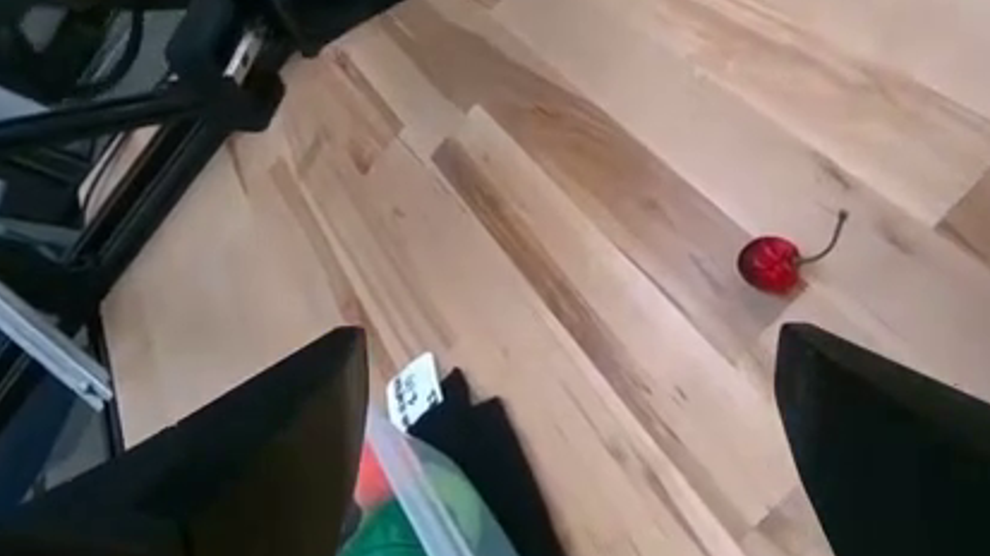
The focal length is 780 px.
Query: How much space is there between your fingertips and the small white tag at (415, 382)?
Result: Close to 30.2 centimetres.
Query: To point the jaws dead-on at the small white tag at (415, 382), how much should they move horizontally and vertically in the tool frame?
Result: Shift 6.0 centimetres left and 16.0 centimetres down.
